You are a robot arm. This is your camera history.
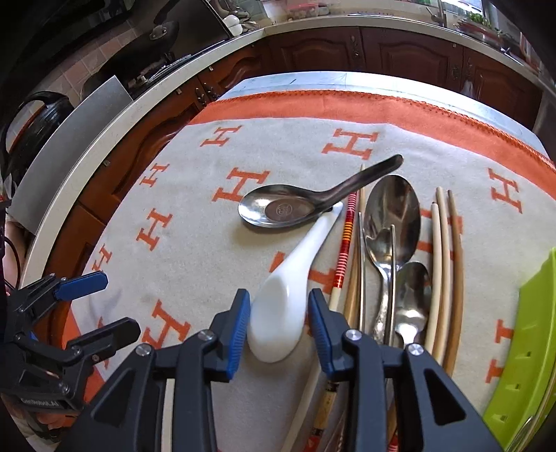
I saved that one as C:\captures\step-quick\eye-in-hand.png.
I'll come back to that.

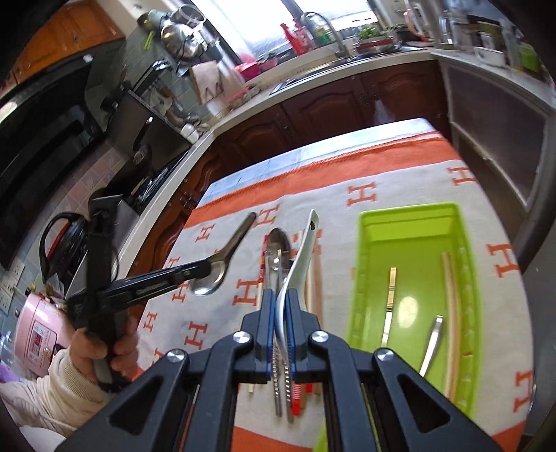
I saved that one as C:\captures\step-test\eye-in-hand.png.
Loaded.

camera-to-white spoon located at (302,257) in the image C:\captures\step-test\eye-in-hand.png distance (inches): 5.8
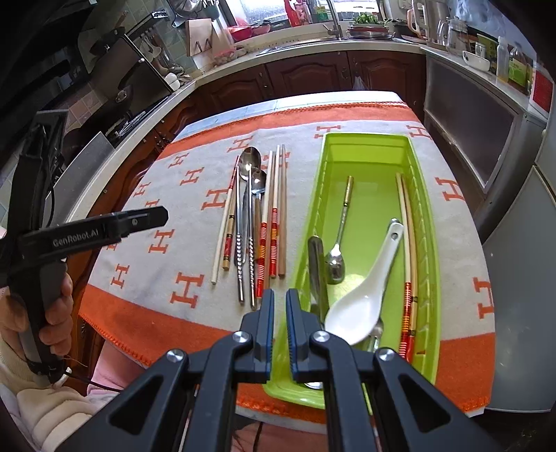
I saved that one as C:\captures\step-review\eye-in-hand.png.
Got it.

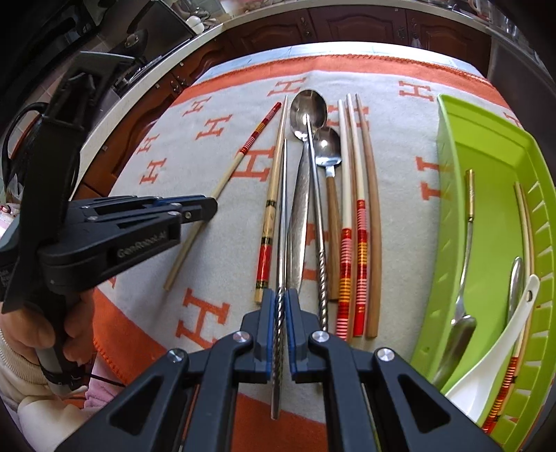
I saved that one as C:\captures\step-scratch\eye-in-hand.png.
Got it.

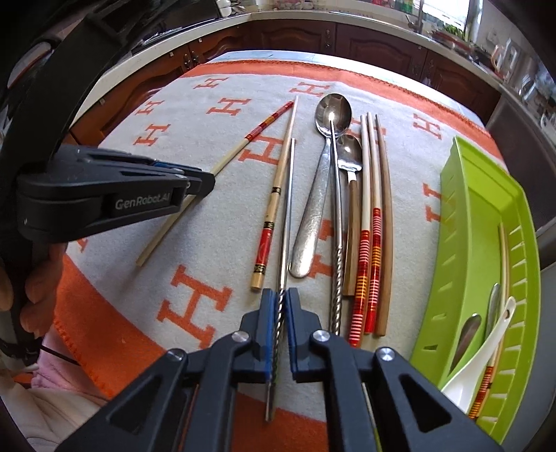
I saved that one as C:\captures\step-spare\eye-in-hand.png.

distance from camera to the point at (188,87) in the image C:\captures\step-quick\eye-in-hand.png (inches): 15.2
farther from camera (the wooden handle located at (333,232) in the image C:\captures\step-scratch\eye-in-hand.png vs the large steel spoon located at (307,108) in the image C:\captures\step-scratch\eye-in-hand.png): large steel spoon
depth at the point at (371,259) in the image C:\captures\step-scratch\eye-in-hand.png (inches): 4.8
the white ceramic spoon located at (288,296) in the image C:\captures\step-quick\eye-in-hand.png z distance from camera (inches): 4.4
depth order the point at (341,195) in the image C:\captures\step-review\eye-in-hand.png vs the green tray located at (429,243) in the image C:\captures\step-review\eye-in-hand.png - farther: point at (341,195) in the image C:\captures\step-review\eye-in-hand.png
